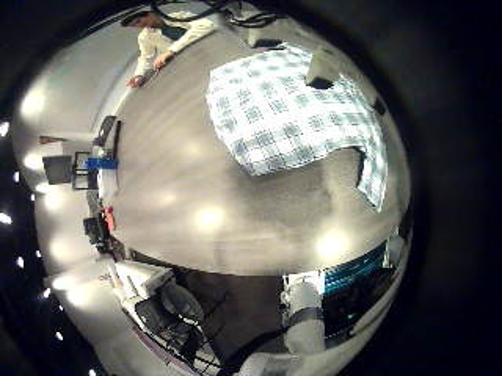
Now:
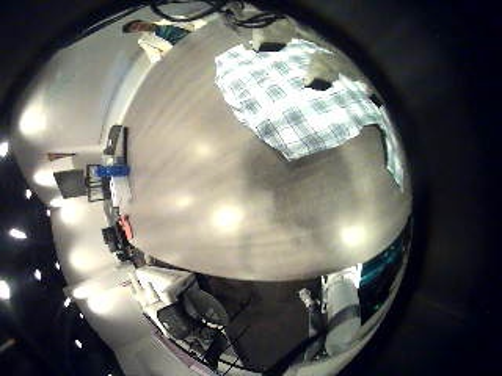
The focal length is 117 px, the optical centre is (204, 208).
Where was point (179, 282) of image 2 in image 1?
[157, 277]
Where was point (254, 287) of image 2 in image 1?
[230, 286]
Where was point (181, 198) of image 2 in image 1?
[163, 197]
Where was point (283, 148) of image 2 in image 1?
[248, 165]
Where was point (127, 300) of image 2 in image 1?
[106, 293]
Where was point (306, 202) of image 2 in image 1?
[264, 212]
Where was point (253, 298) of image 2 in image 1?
[228, 296]
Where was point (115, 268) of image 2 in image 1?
[94, 261]
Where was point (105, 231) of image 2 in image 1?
[87, 221]
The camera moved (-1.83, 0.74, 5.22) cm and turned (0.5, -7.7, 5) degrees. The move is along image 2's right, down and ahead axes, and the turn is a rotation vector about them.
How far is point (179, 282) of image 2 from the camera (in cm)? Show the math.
Same point in image 1: (157, 277)
Lens distortion: too large to triangulate
Estimated depth ≈ 126.5 cm
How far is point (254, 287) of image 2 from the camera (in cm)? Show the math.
Same point in image 1: (230, 286)
Lens distortion: too large to triangulate
Estimated depth ≈ 103.6 cm
